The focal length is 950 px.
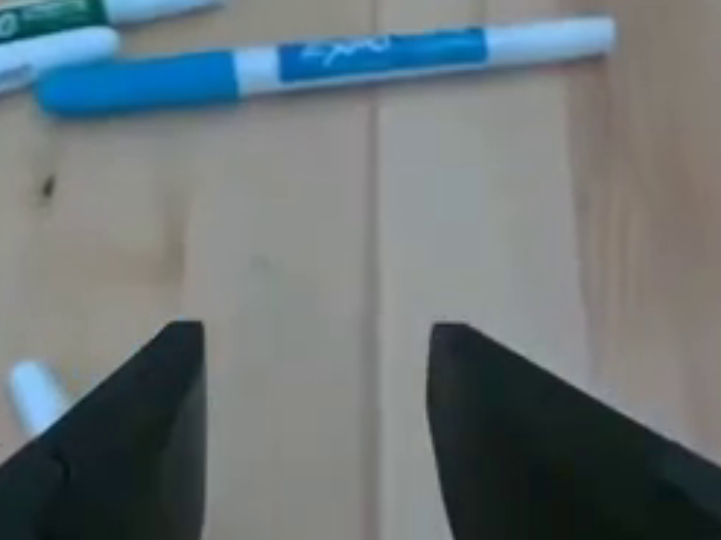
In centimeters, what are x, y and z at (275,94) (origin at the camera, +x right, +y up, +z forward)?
(-2.0, 4.2, 22.2)

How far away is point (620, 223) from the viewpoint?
0.216 metres

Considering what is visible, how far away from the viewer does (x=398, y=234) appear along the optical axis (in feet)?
0.696

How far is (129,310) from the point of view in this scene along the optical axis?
202mm

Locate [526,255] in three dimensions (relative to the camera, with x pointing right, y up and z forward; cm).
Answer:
(3.5, 0.4, 21.3)

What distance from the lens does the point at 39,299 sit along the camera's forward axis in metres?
0.202

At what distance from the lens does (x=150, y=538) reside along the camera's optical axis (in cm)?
7.1

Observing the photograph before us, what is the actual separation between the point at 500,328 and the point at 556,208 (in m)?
0.031

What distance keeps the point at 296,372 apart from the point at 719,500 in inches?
5.35

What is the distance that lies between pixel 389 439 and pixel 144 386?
116 mm

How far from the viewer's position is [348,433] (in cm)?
19.7

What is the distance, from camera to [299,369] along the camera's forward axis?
20.1cm

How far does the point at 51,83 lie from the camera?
212mm

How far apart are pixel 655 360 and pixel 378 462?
6.1cm

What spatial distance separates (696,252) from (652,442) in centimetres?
14.5

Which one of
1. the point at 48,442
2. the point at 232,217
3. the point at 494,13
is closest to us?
the point at 48,442

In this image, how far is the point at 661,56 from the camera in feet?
0.759

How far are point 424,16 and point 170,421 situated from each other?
0.173 metres

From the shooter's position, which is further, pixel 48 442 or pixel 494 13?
pixel 494 13

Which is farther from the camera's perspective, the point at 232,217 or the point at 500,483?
the point at 232,217

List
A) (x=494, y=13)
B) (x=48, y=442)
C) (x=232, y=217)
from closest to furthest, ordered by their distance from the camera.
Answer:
(x=48, y=442)
(x=232, y=217)
(x=494, y=13)

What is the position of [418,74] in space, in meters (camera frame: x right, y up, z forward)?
(0.013, 0.046, 0.224)
